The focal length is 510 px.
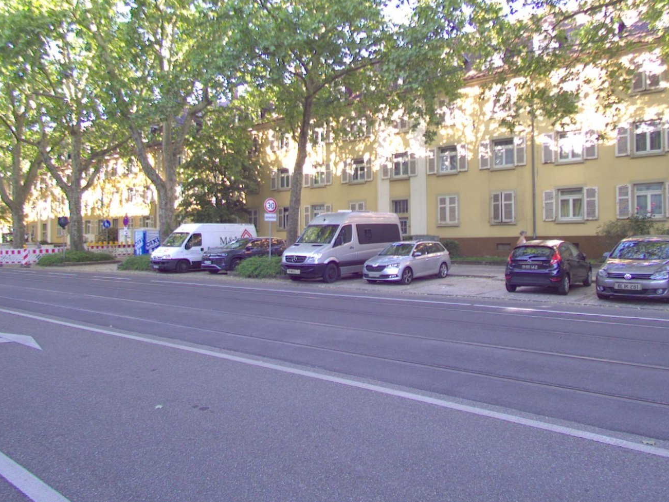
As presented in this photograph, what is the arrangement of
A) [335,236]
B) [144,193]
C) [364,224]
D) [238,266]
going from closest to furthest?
[335,236]
[364,224]
[238,266]
[144,193]

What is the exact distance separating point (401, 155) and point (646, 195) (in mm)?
13709

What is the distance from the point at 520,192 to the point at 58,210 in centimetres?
5606

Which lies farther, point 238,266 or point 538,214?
point 538,214

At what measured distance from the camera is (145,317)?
32.4ft

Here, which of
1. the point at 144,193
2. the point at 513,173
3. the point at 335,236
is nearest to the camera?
the point at 335,236

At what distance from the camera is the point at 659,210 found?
2349 cm

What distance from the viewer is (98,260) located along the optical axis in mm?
34787

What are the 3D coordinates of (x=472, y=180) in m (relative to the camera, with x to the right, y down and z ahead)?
(7.91, -3.93, 28.99)

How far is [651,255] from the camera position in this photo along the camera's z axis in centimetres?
1235

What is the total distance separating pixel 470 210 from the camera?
2915 cm

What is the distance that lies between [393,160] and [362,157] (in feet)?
8.15

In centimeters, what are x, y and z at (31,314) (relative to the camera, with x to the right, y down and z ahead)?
(-630, 127, 1085)

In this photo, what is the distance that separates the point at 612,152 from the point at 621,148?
407 mm

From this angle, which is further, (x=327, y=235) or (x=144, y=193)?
(x=144, y=193)

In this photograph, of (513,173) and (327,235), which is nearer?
(327,235)

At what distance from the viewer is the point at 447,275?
19.5 meters

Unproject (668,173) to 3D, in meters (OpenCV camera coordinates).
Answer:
(15.18, -3.42, 22.94)

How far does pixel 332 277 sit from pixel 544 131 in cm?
1527

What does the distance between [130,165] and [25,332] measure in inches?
1468

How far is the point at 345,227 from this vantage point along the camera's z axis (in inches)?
745

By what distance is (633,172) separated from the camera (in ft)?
78.1

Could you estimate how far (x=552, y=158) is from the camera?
2612 centimetres
